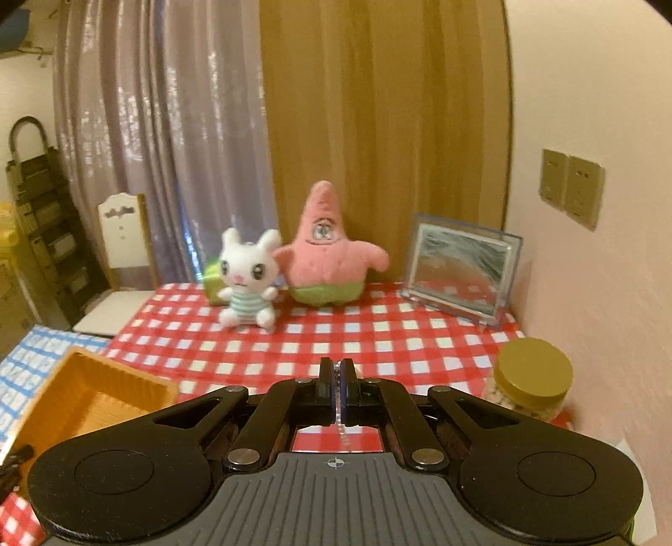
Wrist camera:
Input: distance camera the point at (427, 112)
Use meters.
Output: 0.529
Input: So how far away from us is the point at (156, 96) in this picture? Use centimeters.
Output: 120.8
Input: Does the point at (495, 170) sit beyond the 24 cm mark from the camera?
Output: yes
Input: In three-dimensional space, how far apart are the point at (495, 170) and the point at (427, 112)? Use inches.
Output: 7.4
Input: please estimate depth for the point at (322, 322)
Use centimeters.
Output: 61.3
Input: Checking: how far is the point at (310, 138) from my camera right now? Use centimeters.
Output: 58.1
